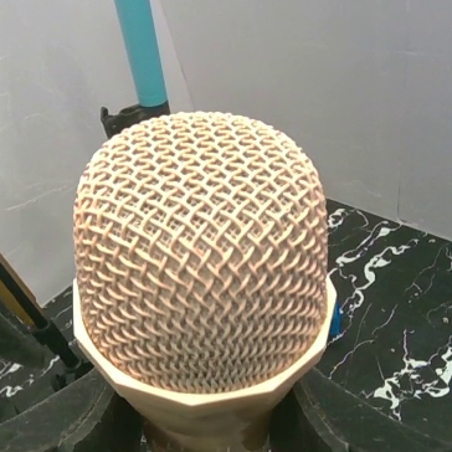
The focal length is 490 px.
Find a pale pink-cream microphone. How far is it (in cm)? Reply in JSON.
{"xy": [204, 294], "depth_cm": 6.9}
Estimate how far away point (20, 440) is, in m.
0.071
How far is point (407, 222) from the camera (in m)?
0.679
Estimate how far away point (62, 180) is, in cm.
76.3
